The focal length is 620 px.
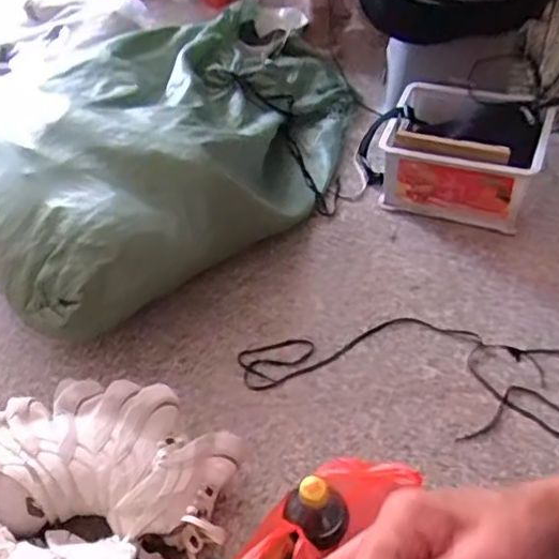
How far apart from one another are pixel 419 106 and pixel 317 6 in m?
0.527

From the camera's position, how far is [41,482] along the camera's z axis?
820 mm

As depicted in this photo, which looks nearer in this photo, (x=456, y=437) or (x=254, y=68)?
(x=456, y=437)

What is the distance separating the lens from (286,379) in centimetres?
104.6

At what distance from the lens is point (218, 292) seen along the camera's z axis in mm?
1188

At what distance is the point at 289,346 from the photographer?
1.090 m

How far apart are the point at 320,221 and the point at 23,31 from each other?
3.262 feet

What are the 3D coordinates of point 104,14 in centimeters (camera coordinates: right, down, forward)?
(-47.0, -70.8, 168.7)

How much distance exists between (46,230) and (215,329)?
343 mm

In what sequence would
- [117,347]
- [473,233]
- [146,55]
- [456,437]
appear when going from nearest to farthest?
[456,437] < [117,347] < [473,233] < [146,55]

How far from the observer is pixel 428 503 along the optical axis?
29.3cm

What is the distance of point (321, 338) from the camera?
110.5cm

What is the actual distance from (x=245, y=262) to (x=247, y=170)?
176 millimetres

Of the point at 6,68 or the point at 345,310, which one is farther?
the point at 6,68

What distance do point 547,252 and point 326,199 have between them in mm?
437

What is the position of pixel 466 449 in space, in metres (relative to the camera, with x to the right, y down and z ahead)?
(0.282, 0.257, 0.948)

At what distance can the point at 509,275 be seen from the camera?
3.843ft

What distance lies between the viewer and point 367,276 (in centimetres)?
118.6

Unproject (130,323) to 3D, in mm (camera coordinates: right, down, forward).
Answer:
(-275, 82, 1132)

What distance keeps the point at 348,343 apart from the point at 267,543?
479 mm

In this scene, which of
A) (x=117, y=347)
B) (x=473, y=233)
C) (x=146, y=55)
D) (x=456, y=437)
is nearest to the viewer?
(x=456, y=437)

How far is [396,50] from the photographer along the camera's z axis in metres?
1.411

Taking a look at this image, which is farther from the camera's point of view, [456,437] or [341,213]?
[341,213]
